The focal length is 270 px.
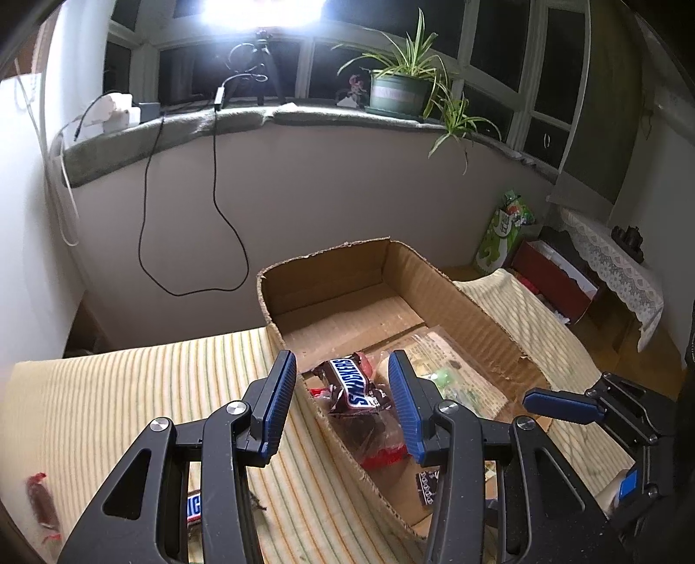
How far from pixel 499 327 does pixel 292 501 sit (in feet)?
0.75

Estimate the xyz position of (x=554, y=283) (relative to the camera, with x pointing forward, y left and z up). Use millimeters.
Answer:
(637, -663, 9)

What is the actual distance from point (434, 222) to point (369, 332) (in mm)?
519

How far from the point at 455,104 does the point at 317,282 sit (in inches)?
16.75

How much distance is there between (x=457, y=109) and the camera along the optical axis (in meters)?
0.38

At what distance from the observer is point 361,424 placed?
166 mm

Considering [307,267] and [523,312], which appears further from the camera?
[523,312]

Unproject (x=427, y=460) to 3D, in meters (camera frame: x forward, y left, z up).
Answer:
(0.061, -0.024, -0.049)

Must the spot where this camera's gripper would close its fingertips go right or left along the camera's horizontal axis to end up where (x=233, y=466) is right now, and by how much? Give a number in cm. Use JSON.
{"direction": "left", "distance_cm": 2.8}

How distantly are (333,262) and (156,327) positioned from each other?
0.51 meters

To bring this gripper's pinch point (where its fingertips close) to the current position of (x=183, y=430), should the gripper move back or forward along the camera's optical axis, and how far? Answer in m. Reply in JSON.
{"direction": "back", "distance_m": 0.064}

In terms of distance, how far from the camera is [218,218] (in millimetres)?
454

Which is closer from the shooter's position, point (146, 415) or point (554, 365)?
point (146, 415)

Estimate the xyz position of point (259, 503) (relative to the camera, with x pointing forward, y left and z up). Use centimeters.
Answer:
(13.0, 5.7, -14.9)

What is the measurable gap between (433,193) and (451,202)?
3.16 inches

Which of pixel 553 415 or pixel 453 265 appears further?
pixel 453 265

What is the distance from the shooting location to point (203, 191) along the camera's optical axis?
40.8cm

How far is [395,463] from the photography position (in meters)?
0.17

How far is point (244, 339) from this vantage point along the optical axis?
251 mm

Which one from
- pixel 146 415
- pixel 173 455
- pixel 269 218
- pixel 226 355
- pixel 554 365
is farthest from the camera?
pixel 269 218

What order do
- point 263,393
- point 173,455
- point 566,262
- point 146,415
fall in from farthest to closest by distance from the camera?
point 566,262, point 146,415, point 263,393, point 173,455

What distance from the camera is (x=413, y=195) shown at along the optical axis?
60.1 cm

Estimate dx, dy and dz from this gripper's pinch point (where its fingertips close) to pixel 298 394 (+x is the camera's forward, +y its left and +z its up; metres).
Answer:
(0.085, 0.038, -0.058)

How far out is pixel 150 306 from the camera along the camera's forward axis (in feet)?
1.59

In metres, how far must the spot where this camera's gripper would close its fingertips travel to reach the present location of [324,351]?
0.12

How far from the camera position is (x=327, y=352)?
0.25 metres

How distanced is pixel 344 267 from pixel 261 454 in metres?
0.24
